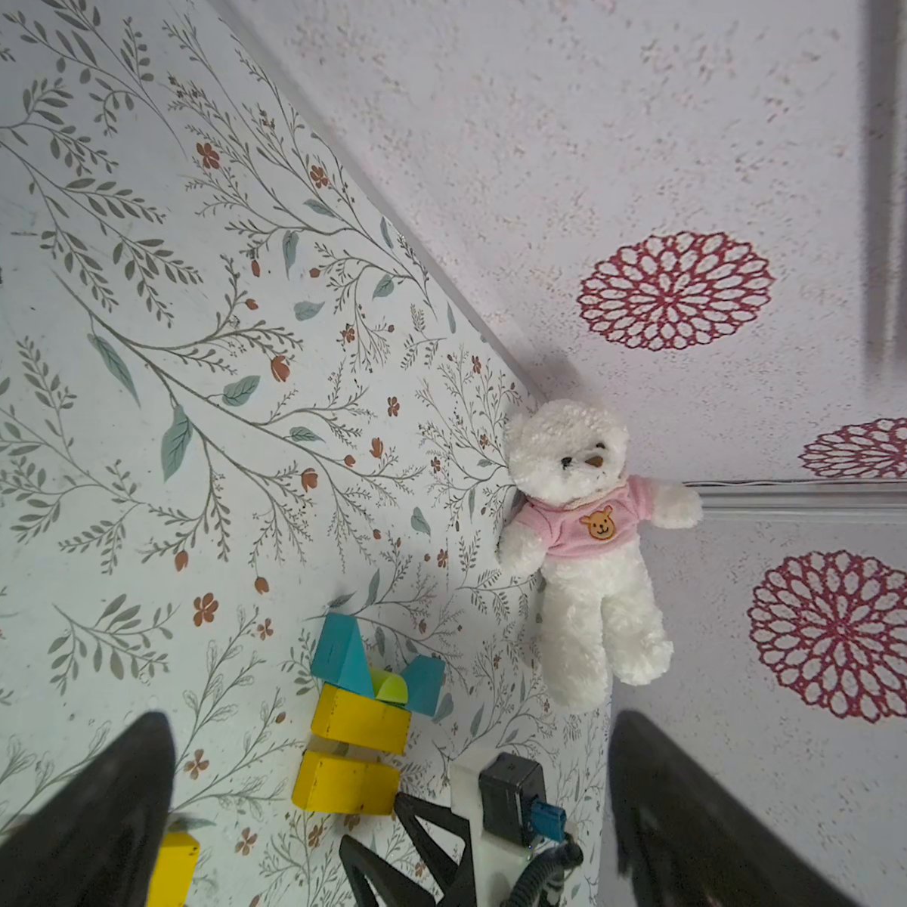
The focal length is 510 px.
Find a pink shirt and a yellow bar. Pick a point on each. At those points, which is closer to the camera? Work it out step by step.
Pink shirt: at (582, 530), depth ≈ 55.0 cm
Yellow bar: at (351, 719), depth ≈ 35.1 cm
Depths: 35.1 < 55.0
Closer to the camera: yellow bar
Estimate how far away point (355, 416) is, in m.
0.400
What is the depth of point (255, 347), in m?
0.336
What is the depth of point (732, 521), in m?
0.824
